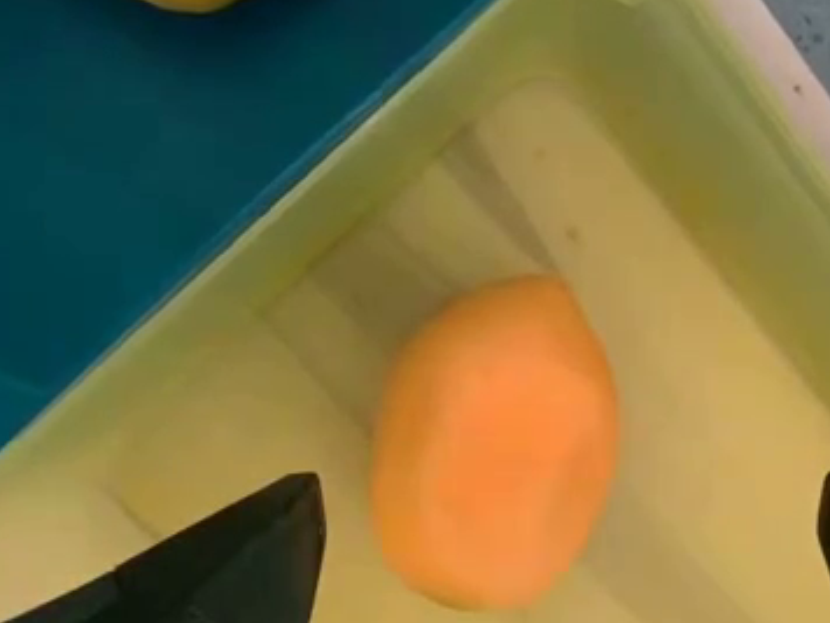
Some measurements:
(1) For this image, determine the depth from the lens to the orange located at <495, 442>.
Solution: 15.0 cm.
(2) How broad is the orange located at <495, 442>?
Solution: 5.2 cm.
